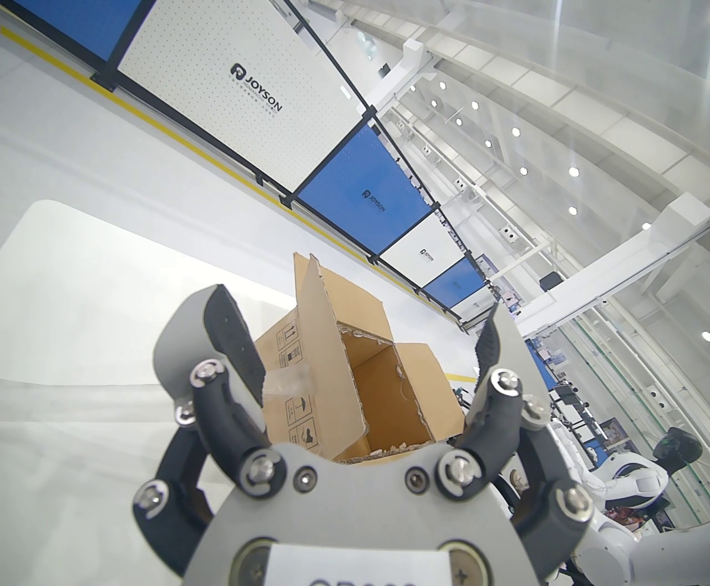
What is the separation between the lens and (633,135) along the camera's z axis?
12.517 ft

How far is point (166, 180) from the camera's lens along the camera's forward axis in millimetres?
1534

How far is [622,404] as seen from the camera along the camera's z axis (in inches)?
218.19

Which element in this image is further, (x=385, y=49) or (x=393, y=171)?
(x=385, y=49)

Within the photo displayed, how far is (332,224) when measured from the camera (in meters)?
2.994

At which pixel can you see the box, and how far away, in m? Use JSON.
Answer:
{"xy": [377, 388], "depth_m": 0.619}

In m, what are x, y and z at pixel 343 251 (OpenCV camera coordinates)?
(-0.198, -0.486, 3.062)

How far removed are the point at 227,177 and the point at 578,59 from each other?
5623 mm

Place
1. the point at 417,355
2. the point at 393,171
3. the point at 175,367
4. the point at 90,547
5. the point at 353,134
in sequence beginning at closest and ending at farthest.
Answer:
the point at 175,367 → the point at 90,547 → the point at 417,355 → the point at 353,134 → the point at 393,171

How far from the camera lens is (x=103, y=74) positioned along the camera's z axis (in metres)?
1.546

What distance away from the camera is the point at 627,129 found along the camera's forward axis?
152.33 inches

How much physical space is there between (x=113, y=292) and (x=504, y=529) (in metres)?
0.519

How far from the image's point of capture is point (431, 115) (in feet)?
22.582

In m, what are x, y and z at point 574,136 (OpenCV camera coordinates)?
(4.009, -2.942, 4.683)

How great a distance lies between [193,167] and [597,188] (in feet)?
21.800

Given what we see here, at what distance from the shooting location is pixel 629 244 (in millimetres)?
4338

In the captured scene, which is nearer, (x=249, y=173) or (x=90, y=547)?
(x=90, y=547)

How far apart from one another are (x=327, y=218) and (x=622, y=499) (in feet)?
10.074
